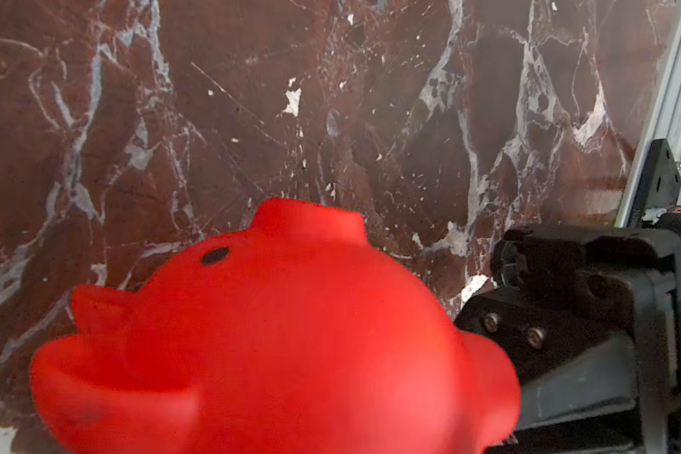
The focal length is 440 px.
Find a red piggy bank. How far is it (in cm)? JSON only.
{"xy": [273, 399], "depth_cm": 8.1}
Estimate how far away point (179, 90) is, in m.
0.16
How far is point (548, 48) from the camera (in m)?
0.31
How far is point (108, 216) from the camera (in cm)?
14.7
